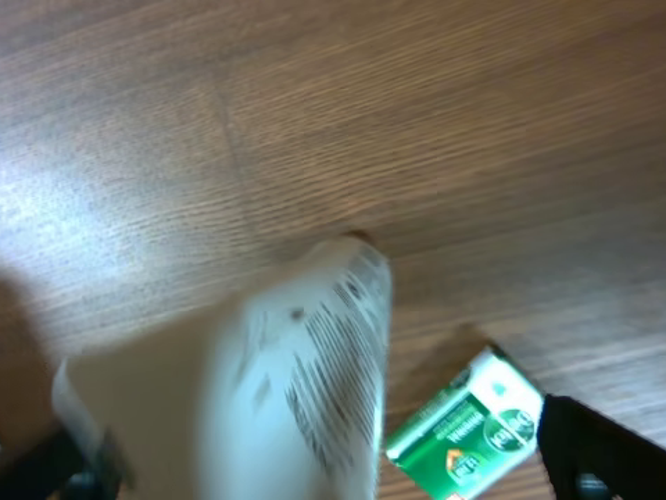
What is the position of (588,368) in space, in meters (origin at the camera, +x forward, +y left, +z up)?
(0.258, -0.150, -0.069)

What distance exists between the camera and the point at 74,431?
0.251 feet

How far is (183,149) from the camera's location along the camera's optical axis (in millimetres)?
266

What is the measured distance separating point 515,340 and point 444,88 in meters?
0.15

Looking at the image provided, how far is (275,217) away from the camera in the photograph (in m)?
0.27

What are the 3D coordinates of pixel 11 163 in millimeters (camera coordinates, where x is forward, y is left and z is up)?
(281, 199, 54)

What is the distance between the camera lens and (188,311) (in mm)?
283

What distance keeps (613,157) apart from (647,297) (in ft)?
0.27

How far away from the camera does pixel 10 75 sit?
0.27 meters

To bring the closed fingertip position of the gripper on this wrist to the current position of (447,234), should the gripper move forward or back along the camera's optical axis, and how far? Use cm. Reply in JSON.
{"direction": "forward", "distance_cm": 16.0}

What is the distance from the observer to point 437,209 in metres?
0.25

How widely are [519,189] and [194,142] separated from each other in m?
0.19

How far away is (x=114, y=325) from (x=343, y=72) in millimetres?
211

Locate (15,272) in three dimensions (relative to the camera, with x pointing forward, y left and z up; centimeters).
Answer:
(29.3, 20.5, -1.5)

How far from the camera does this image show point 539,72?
23.6 centimetres

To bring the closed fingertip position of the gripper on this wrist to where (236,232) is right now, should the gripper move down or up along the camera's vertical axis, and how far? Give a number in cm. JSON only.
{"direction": "up", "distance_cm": 4.5}

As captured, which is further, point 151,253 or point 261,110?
point 151,253

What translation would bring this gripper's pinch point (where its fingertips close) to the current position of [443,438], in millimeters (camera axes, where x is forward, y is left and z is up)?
(153, -59, -70)

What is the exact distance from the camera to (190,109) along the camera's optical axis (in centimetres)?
26.2

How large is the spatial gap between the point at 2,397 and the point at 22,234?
117mm

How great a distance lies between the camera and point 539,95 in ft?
0.78

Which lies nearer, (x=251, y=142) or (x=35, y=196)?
(x=251, y=142)

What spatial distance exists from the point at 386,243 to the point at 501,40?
0.12m

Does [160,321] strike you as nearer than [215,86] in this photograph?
No

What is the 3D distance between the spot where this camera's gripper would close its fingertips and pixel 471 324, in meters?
0.18
